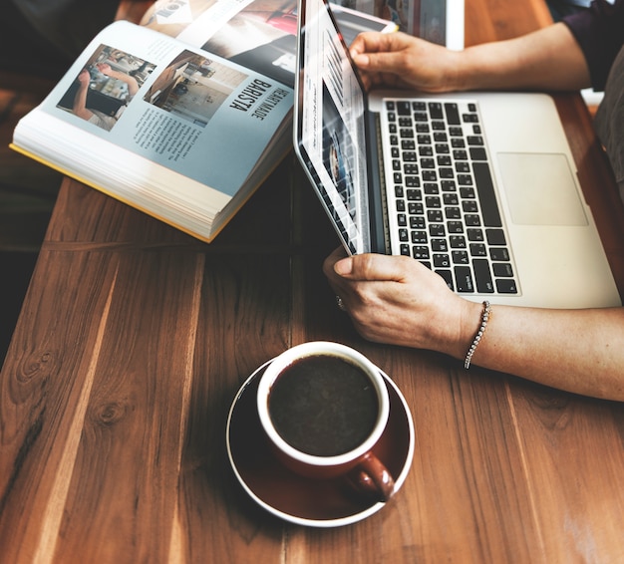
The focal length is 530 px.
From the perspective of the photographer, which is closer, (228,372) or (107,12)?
(228,372)

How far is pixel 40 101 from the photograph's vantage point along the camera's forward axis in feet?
4.24

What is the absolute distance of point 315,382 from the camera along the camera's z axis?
19.0 inches

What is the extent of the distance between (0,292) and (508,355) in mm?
1005

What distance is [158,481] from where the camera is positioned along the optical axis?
1.73ft

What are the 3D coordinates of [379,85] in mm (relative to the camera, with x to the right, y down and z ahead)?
(115, -337, 899)

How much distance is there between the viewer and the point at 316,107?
56 centimetres

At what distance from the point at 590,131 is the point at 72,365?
2.73 feet

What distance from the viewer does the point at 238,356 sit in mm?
617

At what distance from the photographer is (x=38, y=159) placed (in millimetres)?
779

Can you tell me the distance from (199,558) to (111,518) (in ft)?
0.32

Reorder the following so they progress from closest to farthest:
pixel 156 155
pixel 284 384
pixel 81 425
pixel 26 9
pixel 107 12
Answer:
1. pixel 284 384
2. pixel 81 425
3. pixel 156 155
4. pixel 26 9
5. pixel 107 12

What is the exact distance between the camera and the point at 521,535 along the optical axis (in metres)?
0.51

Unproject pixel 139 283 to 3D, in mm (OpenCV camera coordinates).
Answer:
(-222, 2, 673)

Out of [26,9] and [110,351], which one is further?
[26,9]

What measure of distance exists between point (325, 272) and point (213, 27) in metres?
0.49

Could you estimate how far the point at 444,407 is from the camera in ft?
1.90

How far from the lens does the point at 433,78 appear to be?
0.87 meters

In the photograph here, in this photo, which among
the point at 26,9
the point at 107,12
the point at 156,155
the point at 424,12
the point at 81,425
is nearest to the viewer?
the point at 81,425

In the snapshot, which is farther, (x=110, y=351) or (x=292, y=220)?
(x=292, y=220)

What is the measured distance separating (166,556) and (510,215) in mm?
589

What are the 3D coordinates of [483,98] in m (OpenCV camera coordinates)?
(0.29, -0.31, 0.89)

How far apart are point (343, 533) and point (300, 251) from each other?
0.35 metres
